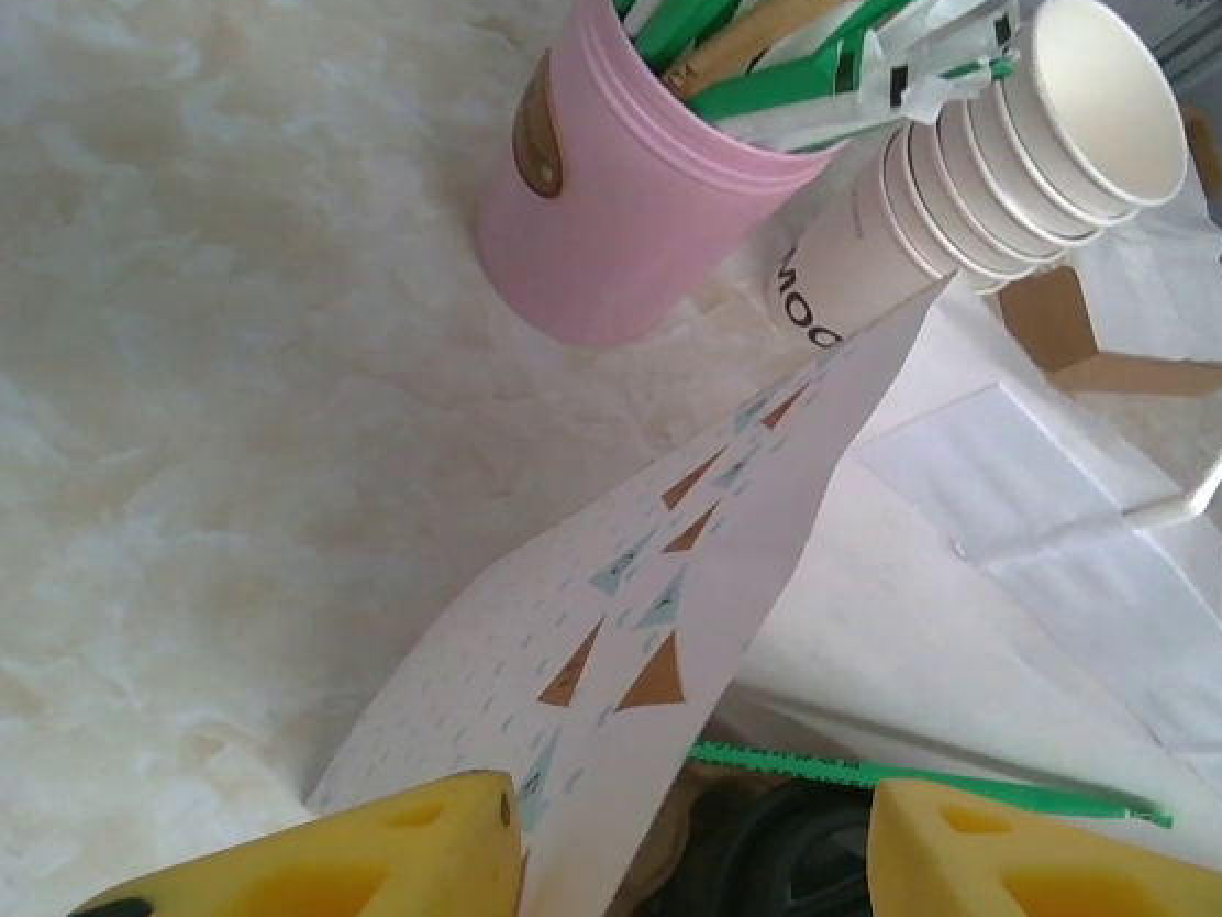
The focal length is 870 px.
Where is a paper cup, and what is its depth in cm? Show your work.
Pixel: (1091, 100)
Edge pixels: (1033, 17), (1157, 203)
Apparent span = √((1157 − 1033)² + (203 − 17)²) = 224 px
True span ≈ 8.2 cm
Depth = focal length × true span / apparent span = 870 × 8.2 / 224 = 31.8 cm
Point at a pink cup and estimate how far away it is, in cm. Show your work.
Pixel: (618, 199)
Edge pixels: (522, 108), (715, 268)
Apparent span = √((715 − 522)² + (268 − 108)²) = 251 px
True span ≈ 9.6 cm
Depth = focal length × true span / apparent span = 870 × 9.6 / 251 = 33.3 cm
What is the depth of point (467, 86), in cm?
41.5
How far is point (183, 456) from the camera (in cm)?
31.8
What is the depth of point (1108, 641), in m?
0.185
